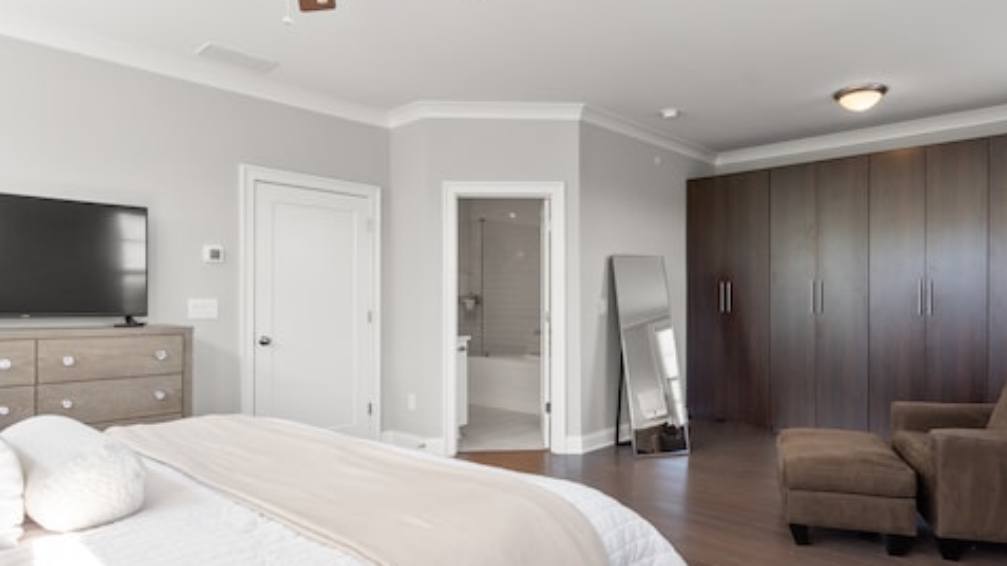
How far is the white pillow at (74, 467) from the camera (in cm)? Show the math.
Opposite edges: (1, 433), (143, 505)
Physical size ≈ 36.4 cm
Size in the image = sqrt((143 - 1)^2 + (505 - 433)^2) = 159 px
Focal length ≈ 630 px
Distance = focal length * physical size / size in the image = 630 * 36.4 / 159 = 144.2 cm
